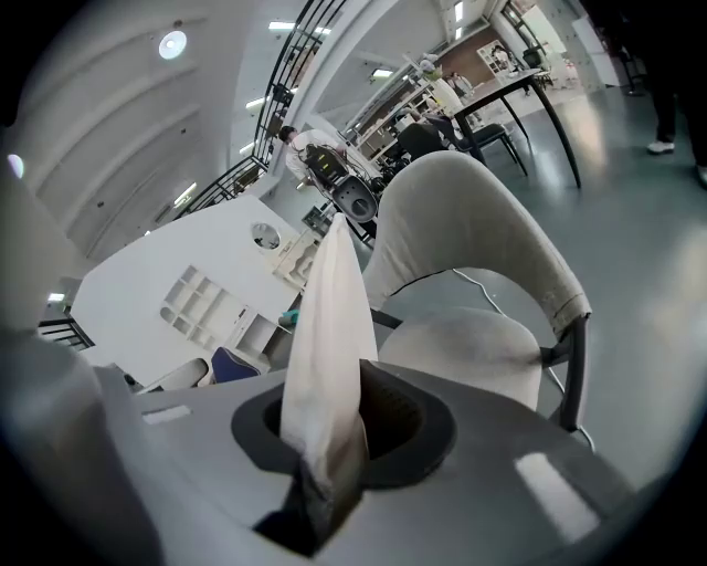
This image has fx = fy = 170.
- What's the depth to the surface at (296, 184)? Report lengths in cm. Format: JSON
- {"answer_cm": 611.1}
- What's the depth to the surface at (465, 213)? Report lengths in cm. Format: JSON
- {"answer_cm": 26.4}
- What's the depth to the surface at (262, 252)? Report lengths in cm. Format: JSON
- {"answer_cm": 274.8}
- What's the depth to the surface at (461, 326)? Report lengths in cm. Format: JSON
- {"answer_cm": 36.7}
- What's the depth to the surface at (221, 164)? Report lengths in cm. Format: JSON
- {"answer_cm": 489.7}
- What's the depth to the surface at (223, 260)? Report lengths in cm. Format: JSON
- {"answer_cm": 232.9}
